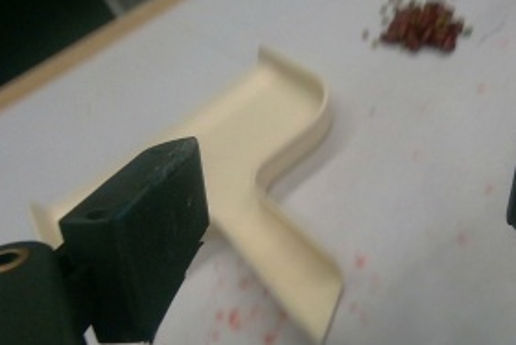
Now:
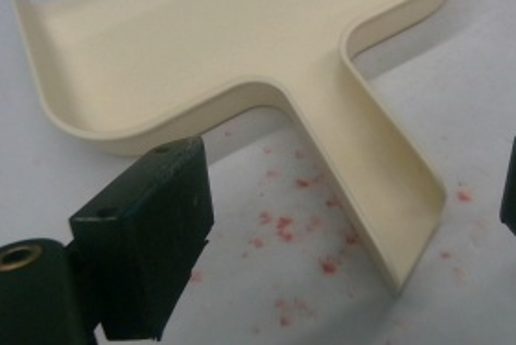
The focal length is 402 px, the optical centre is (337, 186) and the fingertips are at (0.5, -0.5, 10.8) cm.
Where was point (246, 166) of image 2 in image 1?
[201, 281]
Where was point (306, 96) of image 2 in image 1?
[241, 219]
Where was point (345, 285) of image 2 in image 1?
out of view
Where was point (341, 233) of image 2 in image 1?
[275, 313]
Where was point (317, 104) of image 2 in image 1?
[250, 223]
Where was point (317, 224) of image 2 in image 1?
[257, 310]
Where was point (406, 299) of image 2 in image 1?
out of view
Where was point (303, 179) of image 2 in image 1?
[244, 281]
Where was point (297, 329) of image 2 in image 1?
out of view
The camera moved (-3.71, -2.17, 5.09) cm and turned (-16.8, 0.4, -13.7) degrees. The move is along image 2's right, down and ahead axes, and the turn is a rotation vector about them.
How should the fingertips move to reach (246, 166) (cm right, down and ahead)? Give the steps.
Same point in image 1: (201, 281)
Lens distortion: small
Corrected for the turn = (201, 281) rotated by (16.8, -0.4, 13.7) degrees = (195, 128)
Parallax in x = 195 - 246 = -51 px
Pixels from centre = 195 - 337 = -142 px
Depth = (focal length * move right - pixels from centre * move ahead) / parallax = (402 * (-3.71) - (-142) * 5.09) / (-51) = (-1491.42 - (-722.78)) / (-51) = -768.64 / (-51) = 15.1 cm
Right of the camera = (x - centre x) * depth / focal length = (246 - 337) * 15.1 / 402 = -3.4 cm
Down from the camera = (y - centre y) * depth / focal length = (166 - 186) * 15.1 / 402 = -0.8 cm
From the fingertips = (right, down, depth) - fingertips = (-3.4, -0.8, 15.1) - (0.5, -0.5, 10.8) = (-3.9, -0.3, 4.3) cm
Between the fingers? no
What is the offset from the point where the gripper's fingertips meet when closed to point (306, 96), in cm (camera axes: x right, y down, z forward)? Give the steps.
Same point in image 1: (241, 219)
Lens distortion: small
Corrected for the turn = (241, 219) rotated by (16.8, -0.4, 13.7) degrees = (244, 76)
Parallax in x = 244 - 306 = -62 px
Pixels from centre = 244 - 337 = -93 px
Depth = (focal length * move right - pixels from centre * move ahead) / parallax = (402 * (-3.71) - (-93) * 5.09) / (-62) = (-1491.42 - (-473.37)) / (-62) = -1018.05 / (-62) = 16.4 cm
Right of the camera = (x - centre x) * depth / focal length = (306 - 337) * 16.4 / 402 = -1.3 cm
Down from the camera = (y - centre y) * depth / focal length = (96 - 186) * 16.4 / 402 = -3.7 cm
From the fingertips = (right, down, depth) - fingertips = (-1.3, -3.7, 16.4) - (0.5, -0.5, 10.8) = (-1.8, -3.2, 5.6) cm
Between the fingers? no
